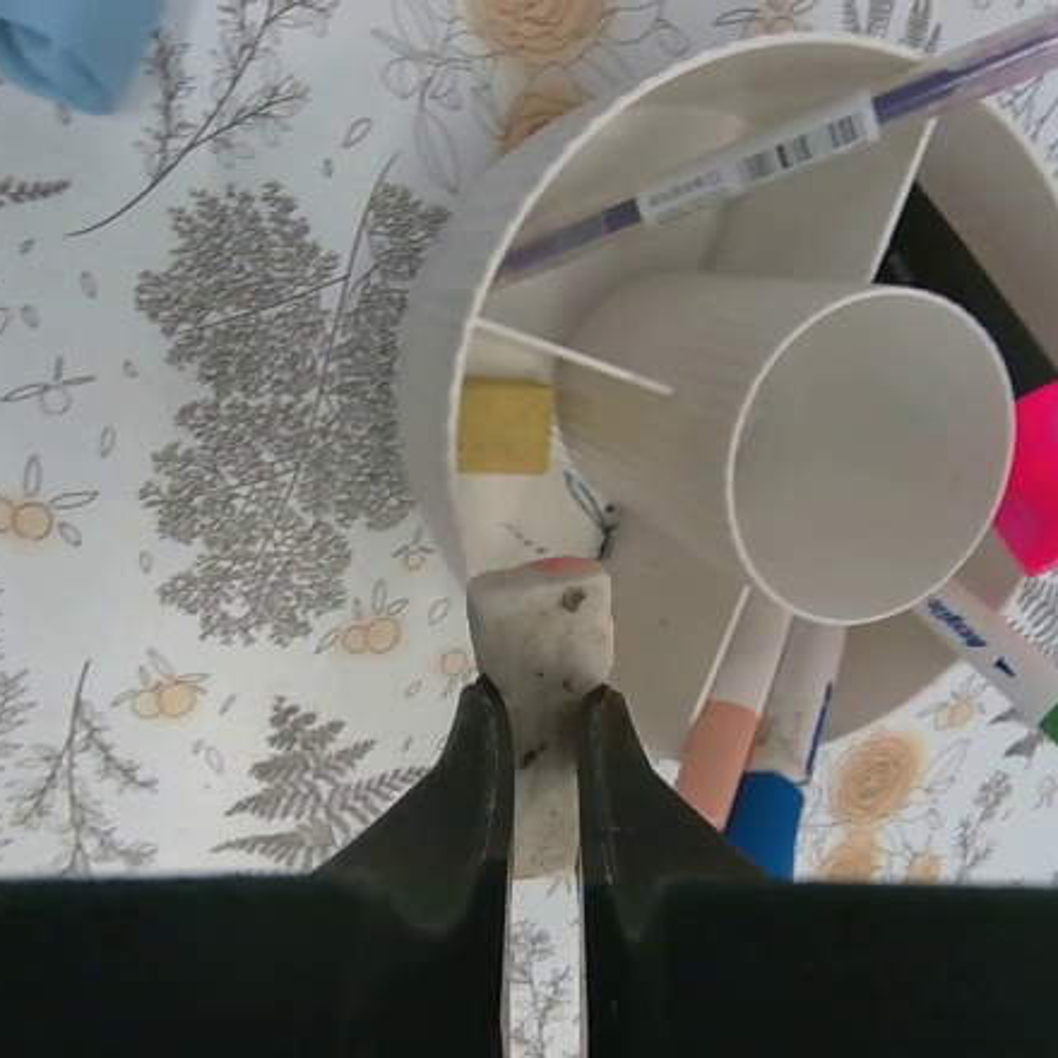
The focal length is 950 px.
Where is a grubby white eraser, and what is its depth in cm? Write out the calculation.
Pixel: (544, 638)
Edges: (536, 563), (562, 872)
Span in pixels = √((562 - 536)² + (872 - 563)²) = 310 px
Physical span ≈ 4.9 cm
Depth = focal length × physical span / span in pixels = 950 × 4.9 / 310 = 15.0 cm
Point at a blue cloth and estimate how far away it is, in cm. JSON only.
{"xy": [73, 49], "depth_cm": 17.3}
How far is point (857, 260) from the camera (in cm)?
18.6
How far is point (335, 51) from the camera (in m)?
0.227
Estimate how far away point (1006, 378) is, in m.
0.174
